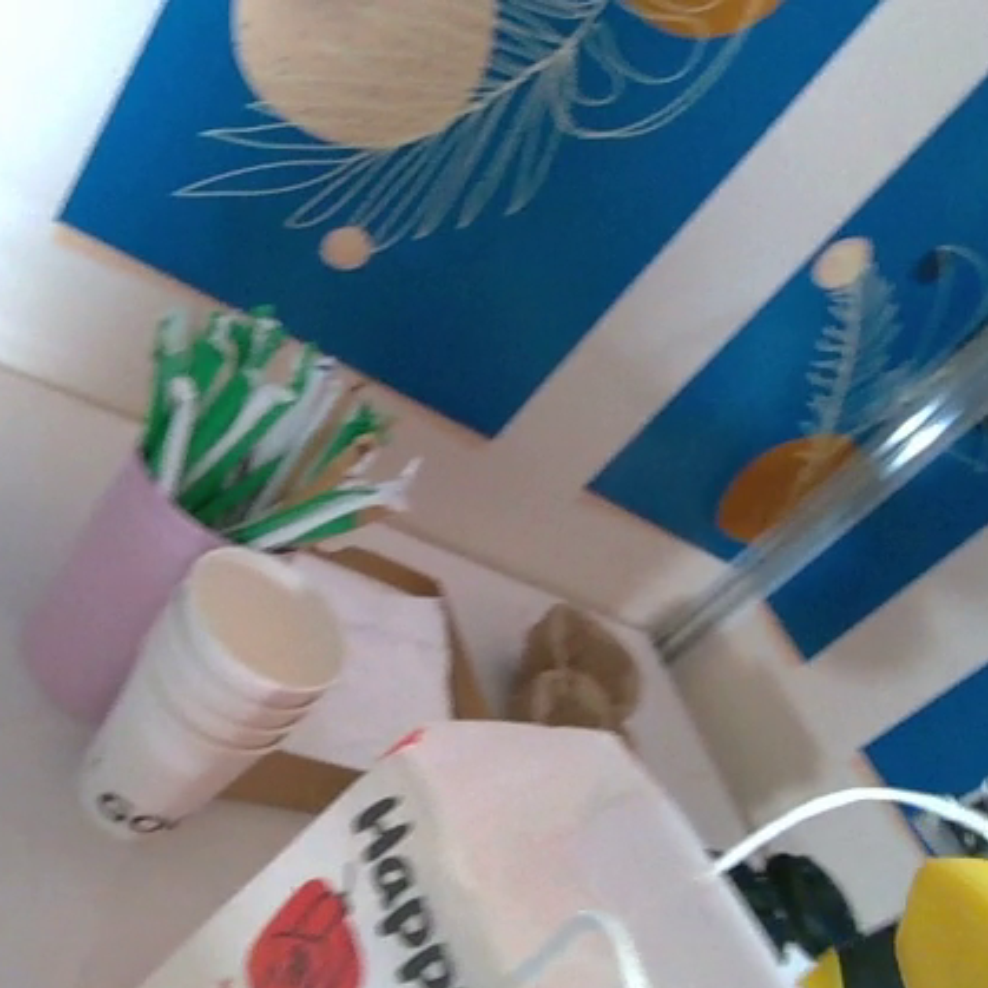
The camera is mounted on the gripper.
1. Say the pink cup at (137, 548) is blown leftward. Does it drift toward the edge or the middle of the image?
the edge
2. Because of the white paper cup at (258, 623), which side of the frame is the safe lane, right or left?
right
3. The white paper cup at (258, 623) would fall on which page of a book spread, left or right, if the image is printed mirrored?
right
